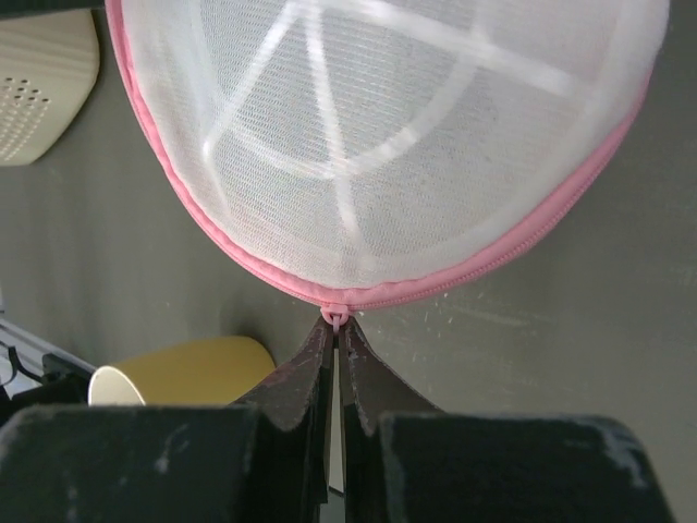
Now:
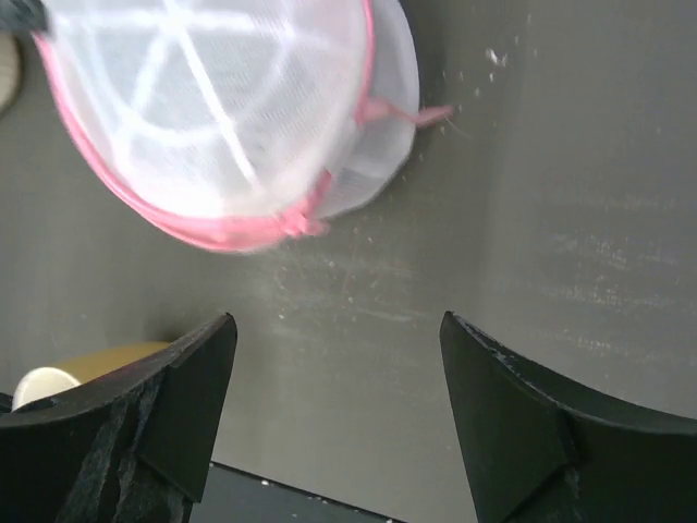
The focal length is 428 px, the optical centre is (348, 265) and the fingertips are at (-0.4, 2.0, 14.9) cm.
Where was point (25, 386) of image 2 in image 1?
[93, 382]
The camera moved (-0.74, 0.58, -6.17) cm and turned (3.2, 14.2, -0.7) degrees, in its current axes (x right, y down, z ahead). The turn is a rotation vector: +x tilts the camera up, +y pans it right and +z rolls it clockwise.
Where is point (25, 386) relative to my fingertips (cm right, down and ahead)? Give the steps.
Match in image 1: (93, 382)
Lens distortion: small
Corrected for the turn = (93, 382) rotated by (-3.2, -14.2, 0.7) degrees = (-90, 432)
Shift in x = -90 − 25 = -115 px
Pixels from centre = -90 − 348 = -438 px
Depth = (focal length × move right − pixels from centre × move ahead) ÷ shift = (428 × (-0.74) − (-438) × (-6.17)) ÷ (-115) = (-316.72 − 2702.46) ÷ (-115) = -3019.18 ÷ (-115) = 26.3 cm
Right of the camera ≈ -20.1 cm
Down from the camera ≈ 7.6 cm
From the fingertips = (right, down, depth) − fingertips = (-20.1, 7.6, 26.3) − (-0.4, 2.0, 14.9) = (-19.7, 5.6, 11.4) cm
Would the fingertips close on that exact spot? no
